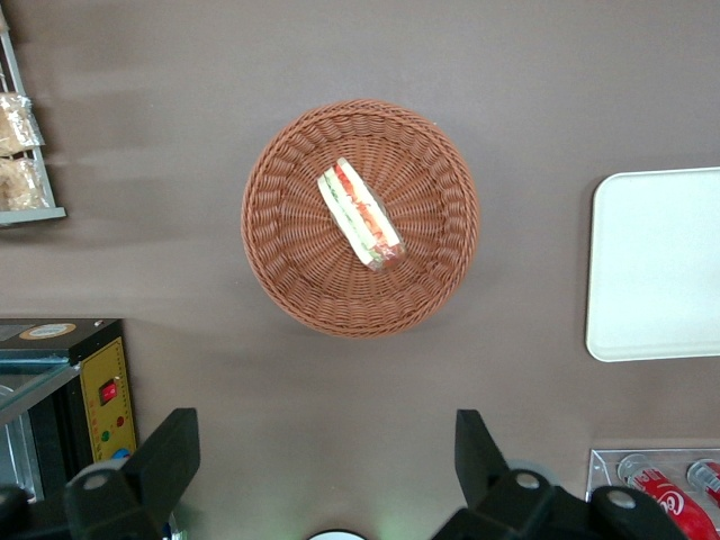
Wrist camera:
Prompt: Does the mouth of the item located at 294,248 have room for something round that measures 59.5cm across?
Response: no

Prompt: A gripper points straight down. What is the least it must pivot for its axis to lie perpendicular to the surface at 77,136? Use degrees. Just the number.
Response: 0

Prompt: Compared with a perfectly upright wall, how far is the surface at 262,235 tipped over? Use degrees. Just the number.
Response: 32

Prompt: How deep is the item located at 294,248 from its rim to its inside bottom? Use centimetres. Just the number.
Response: 4.9

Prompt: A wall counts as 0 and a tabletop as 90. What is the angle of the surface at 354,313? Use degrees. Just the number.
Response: 39

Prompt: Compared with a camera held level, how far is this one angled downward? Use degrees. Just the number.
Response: 78

